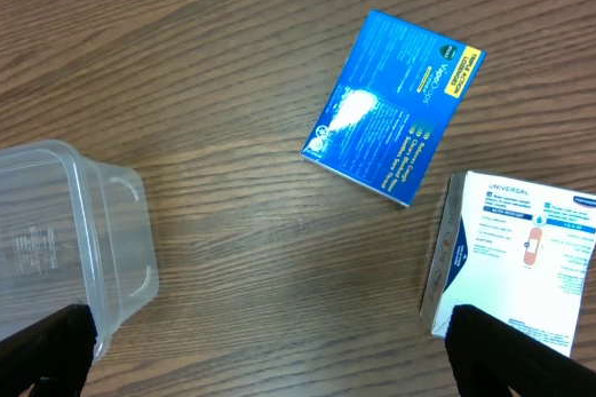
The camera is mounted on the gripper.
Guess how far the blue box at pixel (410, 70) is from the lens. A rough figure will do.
0.25 m
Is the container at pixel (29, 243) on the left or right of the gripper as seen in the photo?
Left
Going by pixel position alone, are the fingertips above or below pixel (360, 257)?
Below
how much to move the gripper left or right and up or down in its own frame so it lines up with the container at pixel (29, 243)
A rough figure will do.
Left 0.21 m, down 0.11 m
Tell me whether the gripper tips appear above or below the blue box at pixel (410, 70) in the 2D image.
Below
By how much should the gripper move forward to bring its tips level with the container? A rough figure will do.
0.20 m
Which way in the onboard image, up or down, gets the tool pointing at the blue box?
Up
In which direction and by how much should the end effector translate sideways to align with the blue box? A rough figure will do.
Right 0.10 m
